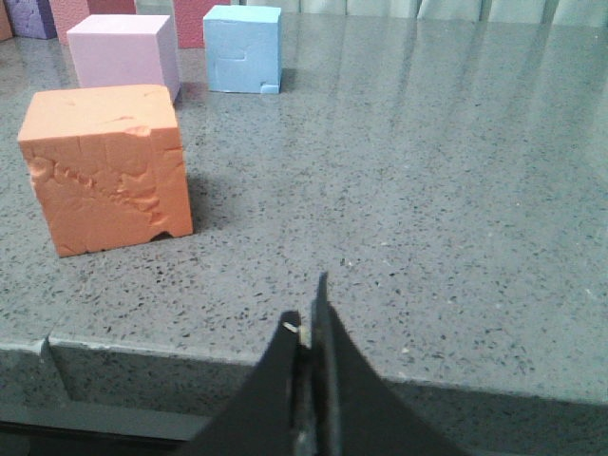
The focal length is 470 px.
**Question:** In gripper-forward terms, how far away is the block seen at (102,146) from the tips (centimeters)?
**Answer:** Around 9.8 centimetres to go.

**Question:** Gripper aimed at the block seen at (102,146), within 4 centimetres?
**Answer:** no

